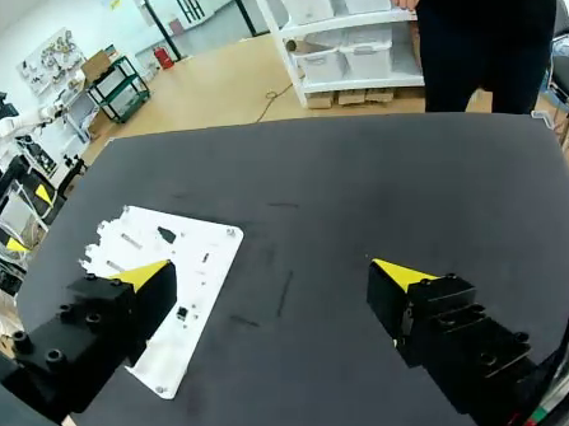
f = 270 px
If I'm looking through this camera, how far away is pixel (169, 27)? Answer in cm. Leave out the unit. 284.2
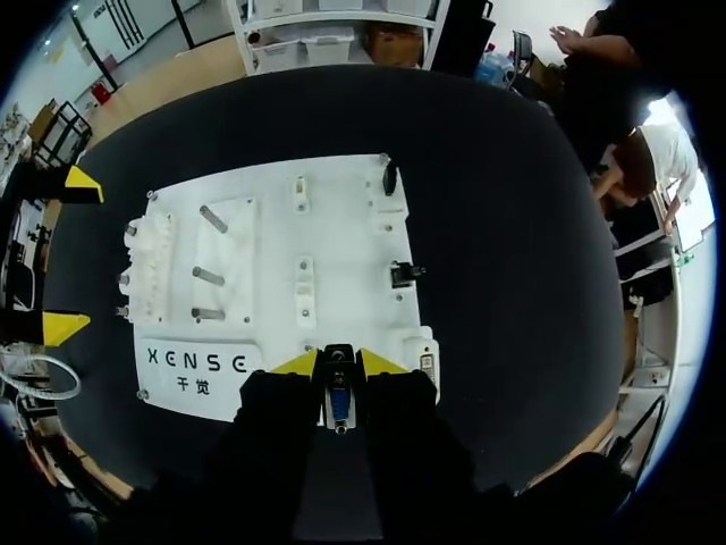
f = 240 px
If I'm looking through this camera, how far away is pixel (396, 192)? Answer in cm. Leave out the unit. 19.7
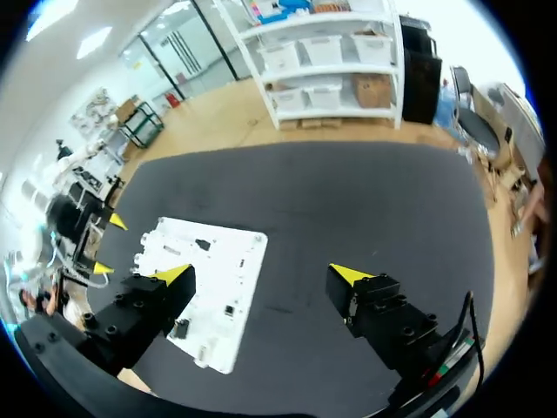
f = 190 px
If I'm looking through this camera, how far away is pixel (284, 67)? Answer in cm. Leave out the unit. 107.5
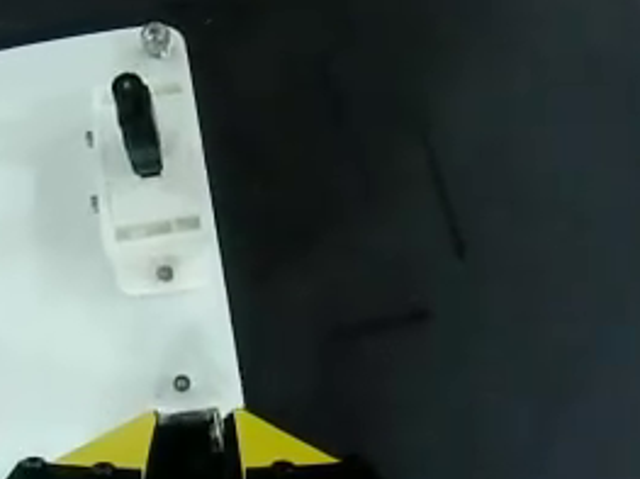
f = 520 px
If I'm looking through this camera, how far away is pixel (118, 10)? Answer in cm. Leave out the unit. 16.6
